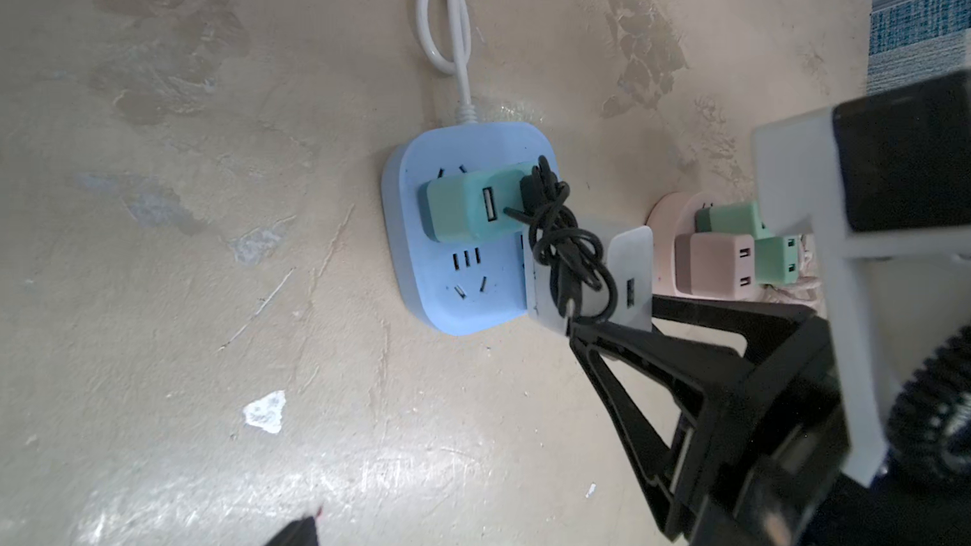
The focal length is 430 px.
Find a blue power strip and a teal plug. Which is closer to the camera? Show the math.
Blue power strip: at (461, 284), depth: about 22.2 cm
Teal plug: at (470, 197), depth: about 19.6 cm
Depths: 19.6 < 22.2
Closer: teal plug
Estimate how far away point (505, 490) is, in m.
0.276
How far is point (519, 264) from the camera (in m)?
0.240
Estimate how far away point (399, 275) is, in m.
0.219
